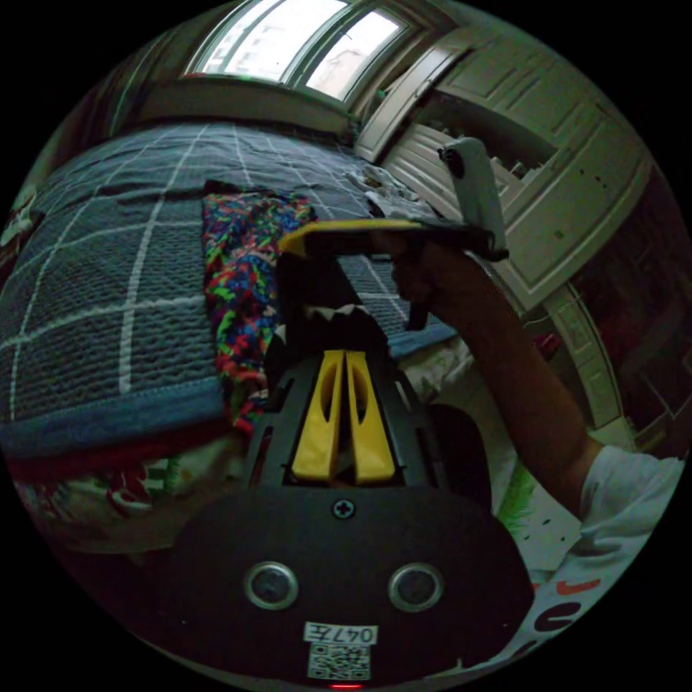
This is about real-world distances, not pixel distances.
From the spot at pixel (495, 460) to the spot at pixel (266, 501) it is sixty-seven inches.
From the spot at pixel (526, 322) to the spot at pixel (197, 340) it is fifty-four inches.
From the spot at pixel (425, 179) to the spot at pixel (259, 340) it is sixty inches.
